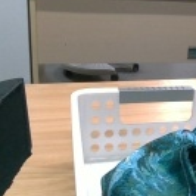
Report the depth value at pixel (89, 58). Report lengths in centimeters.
156.1 cm
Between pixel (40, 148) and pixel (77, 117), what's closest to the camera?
Pixel (77, 117)
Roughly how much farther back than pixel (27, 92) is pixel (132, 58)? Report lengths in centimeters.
107.1 cm
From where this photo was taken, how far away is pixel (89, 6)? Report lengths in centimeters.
145.5 cm
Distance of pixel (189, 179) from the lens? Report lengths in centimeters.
16.9 cm
